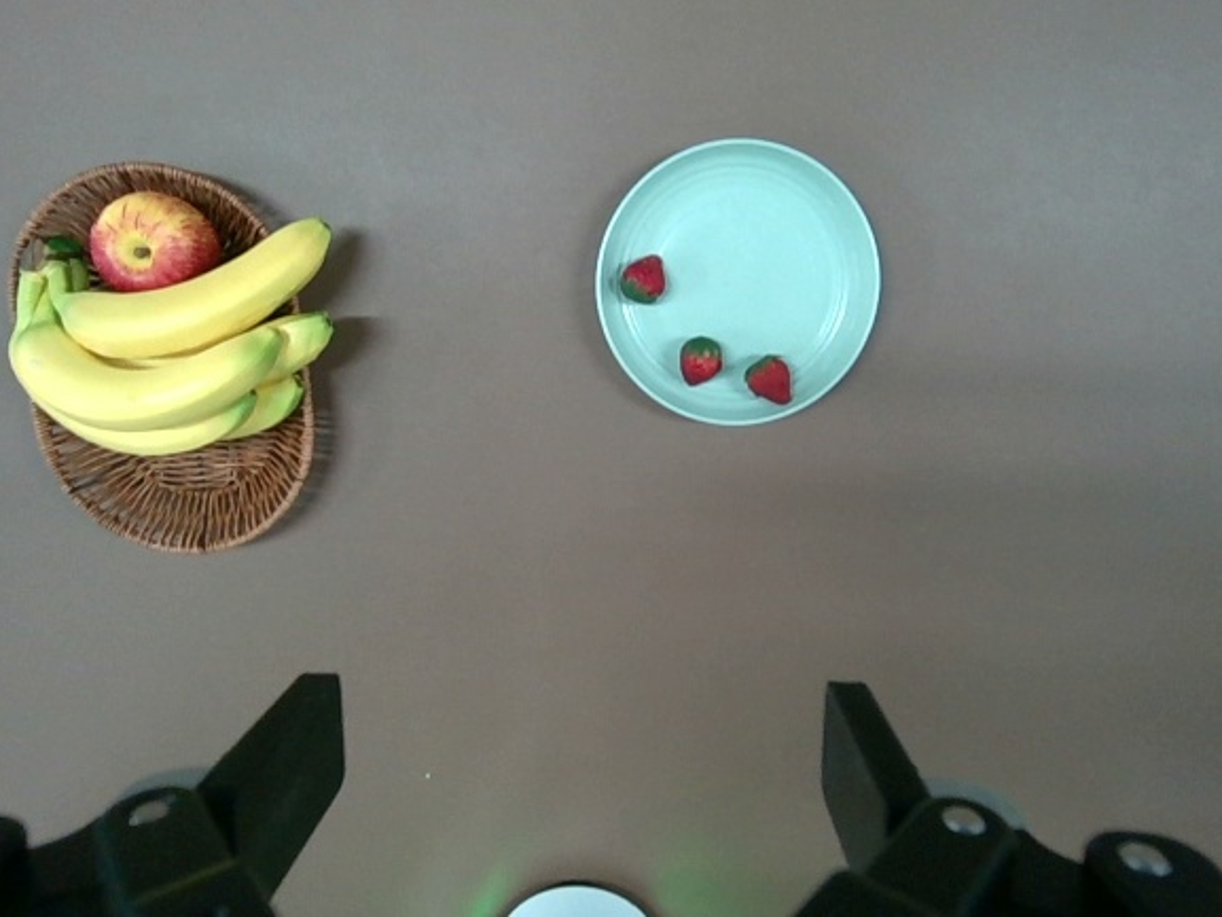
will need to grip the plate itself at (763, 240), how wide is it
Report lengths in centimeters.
20 cm.
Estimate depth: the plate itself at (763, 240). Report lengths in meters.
0.59 m.
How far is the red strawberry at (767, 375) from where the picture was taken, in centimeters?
58 cm.
